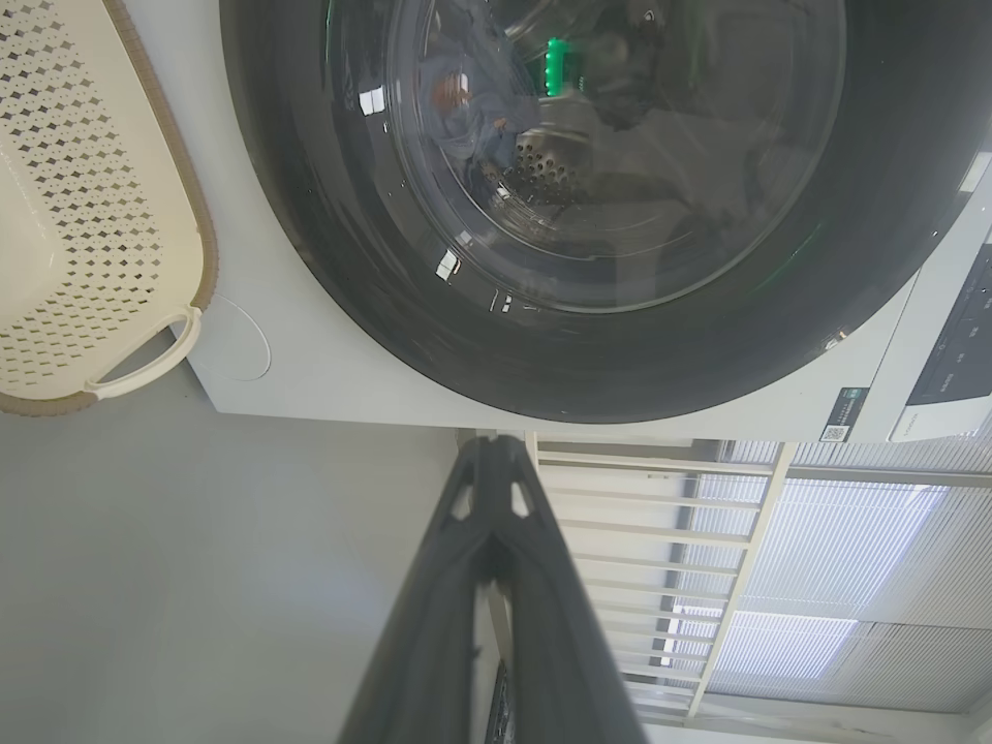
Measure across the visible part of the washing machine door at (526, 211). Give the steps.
Physical span ≈ 44.0 cm
Edge pixels: (274, 211), (955, 211)
Apparent span = 955 - 274 = 681 px
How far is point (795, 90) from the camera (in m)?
0.32
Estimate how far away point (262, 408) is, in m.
0.56
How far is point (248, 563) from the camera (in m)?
0.66
